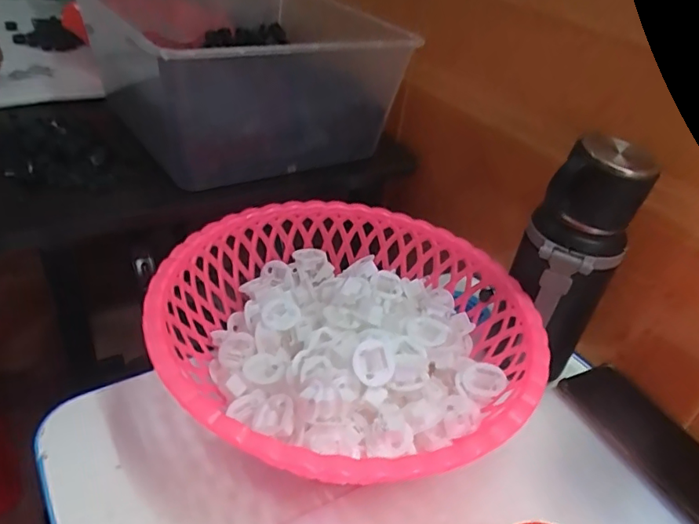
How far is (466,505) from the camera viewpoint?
40.8 centimetres

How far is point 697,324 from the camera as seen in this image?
478 mm

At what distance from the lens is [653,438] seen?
46.6cm

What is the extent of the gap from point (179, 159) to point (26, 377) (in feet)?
1.946

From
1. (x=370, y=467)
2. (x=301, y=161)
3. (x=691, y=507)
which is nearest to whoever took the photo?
(x=370, y=467)

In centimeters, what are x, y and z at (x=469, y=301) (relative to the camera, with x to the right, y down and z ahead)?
(11.5, 3.8, 51.6)

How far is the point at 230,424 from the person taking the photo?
32.2 cm

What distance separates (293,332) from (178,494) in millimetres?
149

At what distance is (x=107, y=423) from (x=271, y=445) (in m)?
0.180

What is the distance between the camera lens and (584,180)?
16.20 inches

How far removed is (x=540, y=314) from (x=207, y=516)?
0.305 meters

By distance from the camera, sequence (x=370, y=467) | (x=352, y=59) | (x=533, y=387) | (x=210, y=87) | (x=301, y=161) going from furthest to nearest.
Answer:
(x=301, y=161), (x=352, y=59), (x=210, y=87), (x=533, y=387), (x=370, y=467)

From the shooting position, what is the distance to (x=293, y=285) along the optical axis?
52.2 centimetres

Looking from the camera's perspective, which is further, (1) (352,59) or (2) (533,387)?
(1) (352,59)

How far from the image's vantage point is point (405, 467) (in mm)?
312

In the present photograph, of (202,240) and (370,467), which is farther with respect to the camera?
(202,240)

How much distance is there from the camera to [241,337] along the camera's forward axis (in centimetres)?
44.5

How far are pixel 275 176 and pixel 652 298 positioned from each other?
400mm

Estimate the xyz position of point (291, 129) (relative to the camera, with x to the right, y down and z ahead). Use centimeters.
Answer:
(-6.3, -14.4, 58.5)

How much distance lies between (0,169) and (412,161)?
0.423 metres

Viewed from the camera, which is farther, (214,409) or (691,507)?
(691,507)

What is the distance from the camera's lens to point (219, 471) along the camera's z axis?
409 mm

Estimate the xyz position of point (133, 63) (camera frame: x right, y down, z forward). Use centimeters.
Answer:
(-29.0, -26.7, 72.4)
